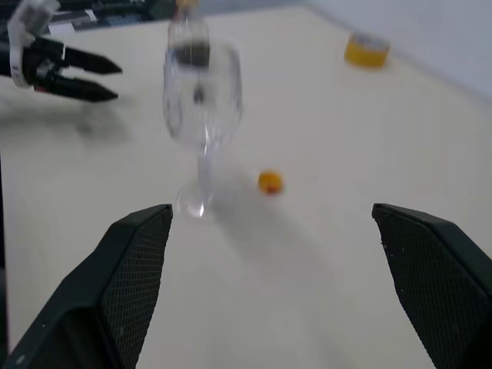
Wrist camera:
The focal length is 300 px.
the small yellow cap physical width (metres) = 0.031
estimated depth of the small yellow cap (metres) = 0.374
